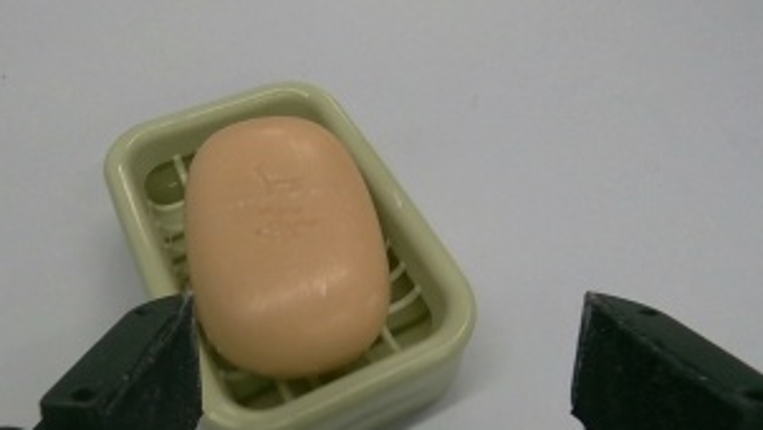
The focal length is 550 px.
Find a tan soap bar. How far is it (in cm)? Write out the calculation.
Position in the image: (286, 241)
Endpoints: (190, 264), (379, 229)
Span in the image = sqrt((379 - 190)^2 + (264 - 229)^2) = 192 px
Actual span: about 5.5 cm
Distance = focal length * actual span / span in the image = 550 * 5.5 / 192 = 15.8 cm
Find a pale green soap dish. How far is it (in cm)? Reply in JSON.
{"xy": [279, 423], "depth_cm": 13.7}
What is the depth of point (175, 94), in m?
0.244
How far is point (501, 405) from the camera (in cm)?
17.3
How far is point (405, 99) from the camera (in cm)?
24.5
